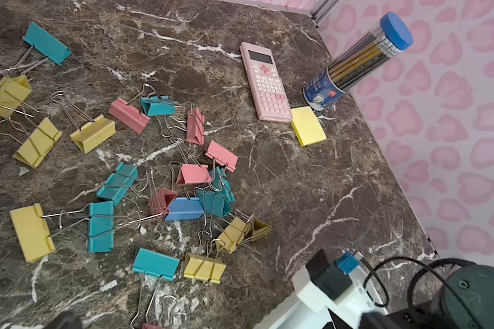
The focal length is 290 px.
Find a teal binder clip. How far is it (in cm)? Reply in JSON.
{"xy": [37, 37], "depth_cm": 37.4}
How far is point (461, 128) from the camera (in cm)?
66.0
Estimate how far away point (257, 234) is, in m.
0.418
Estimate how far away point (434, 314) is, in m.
0.256
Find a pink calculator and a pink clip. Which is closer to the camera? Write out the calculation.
Pink calculator: pixel (262, 73), depth ≈ 57.5 cm
Pink clip: pixel (124, 111), depth ≈ 39.1 cm
Comparison: 39.1 < 57.5
Closer to the camera: pink clip
